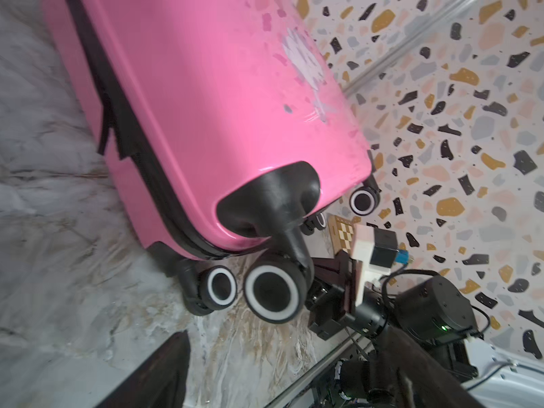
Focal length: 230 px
Of the spot at pixel x=89, y=301 and the spot at pixel x=422, y=21, the shallower in depth is the spot at pixel x=89, y=301.
The range from the camera to the spot at pixel x=349, y=80 is 32 inches.
The straight-line distance between the spot at pixel x=89, y=301 and the spot at pixel x=349, y=80 is 35 inches.
Between the spot at pixel x=65, y=270 and the spot at pixel x=359, y=381, the greater distance from the camera belongs to the spot at pixel x=359, y=381.
The distance from the camera to the spot at pixel x=363, y=161 is 14 inches.
The image puts the spot at pixel x=178, y=141 at a depth of 6 inches.
The vector from the spot at pixel x=422, y=21 to the spot at pixel x=65, y=270 has a length of 38 inches.
